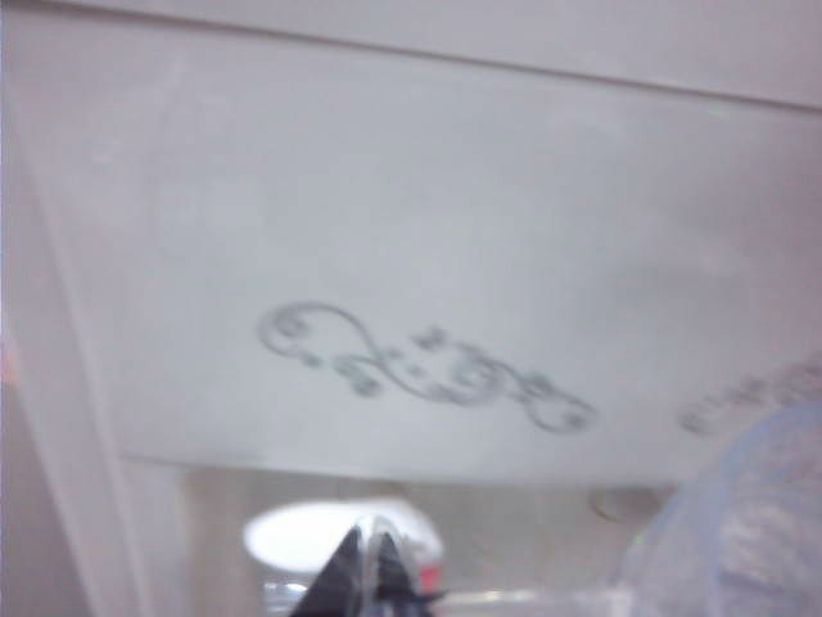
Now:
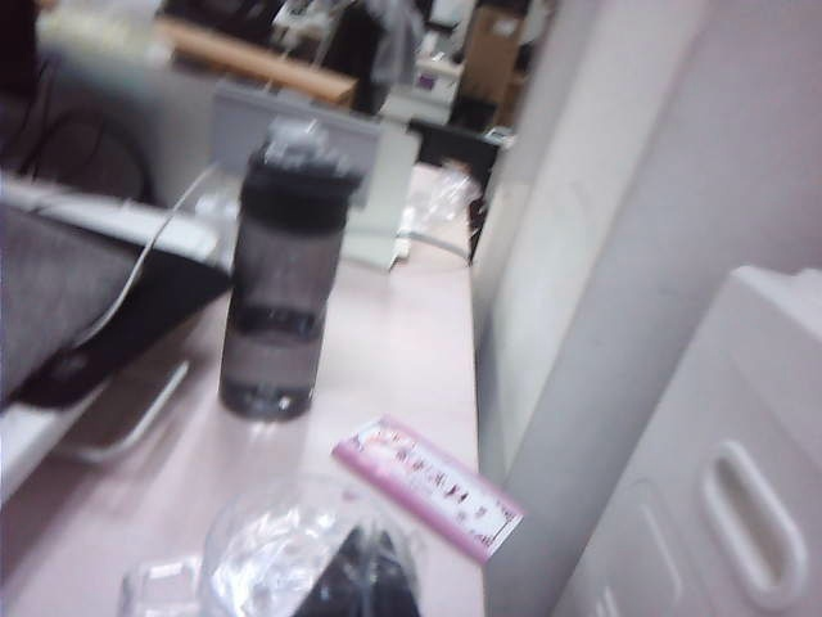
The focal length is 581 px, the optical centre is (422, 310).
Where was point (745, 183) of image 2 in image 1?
out of view
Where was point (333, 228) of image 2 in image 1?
out of view
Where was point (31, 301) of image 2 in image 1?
out of view
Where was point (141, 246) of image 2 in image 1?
out of view
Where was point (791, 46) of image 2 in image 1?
out of view
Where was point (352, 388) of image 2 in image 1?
out of view
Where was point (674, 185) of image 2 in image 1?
out of view
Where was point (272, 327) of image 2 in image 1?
out of view
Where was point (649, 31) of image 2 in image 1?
out of view
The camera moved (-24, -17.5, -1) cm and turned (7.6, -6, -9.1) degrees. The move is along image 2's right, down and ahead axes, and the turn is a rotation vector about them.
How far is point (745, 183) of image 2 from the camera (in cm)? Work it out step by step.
In image 1: out of view, so can't triangulate
Depth by eye: about 38.9 cm
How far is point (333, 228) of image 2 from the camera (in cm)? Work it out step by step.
In image 1: out of view, so can't triangulate
Depth by eye: about 37.3 cm
